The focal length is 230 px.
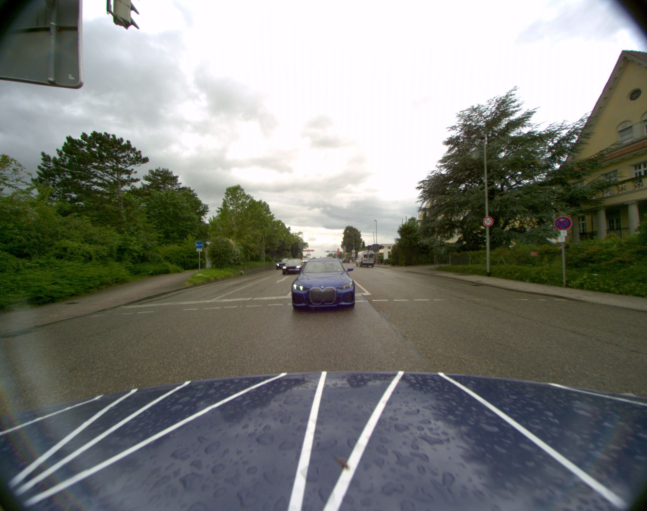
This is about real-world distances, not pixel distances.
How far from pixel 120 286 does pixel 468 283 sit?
22454mm

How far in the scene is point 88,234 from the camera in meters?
13.3

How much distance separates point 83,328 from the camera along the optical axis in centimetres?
626

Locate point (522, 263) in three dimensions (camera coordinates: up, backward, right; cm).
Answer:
(-33, -1302, 1131)

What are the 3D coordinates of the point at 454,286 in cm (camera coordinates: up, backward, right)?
(-149, -1176, 674)

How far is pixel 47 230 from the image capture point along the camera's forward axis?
13.7m

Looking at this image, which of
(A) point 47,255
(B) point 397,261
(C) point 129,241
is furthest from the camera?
(B) point 397,261

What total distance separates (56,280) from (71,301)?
103 cm

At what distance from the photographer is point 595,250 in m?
8.88

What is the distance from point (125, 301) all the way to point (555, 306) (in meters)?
16.4

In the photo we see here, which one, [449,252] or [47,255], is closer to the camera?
[47,255]

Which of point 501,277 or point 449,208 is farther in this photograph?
point 449,208

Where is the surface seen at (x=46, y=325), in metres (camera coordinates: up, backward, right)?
(-1.96, -6.64, -8.13)

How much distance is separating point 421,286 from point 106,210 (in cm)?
2620

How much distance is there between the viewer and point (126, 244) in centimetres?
1616

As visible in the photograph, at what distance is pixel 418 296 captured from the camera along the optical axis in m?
9.10

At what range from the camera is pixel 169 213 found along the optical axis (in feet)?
135

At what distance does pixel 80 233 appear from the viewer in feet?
43.3

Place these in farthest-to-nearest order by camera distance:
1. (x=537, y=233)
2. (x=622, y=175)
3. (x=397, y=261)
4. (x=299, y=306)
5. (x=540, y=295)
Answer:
(x=397, y=261)
(x=622, y=175)
(x=537, y=233)
(x=540, y=295)
(x=299, y=306)

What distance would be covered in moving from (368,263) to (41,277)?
30.1 metres

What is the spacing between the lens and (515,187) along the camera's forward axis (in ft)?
61.4

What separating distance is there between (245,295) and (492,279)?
46.4ft
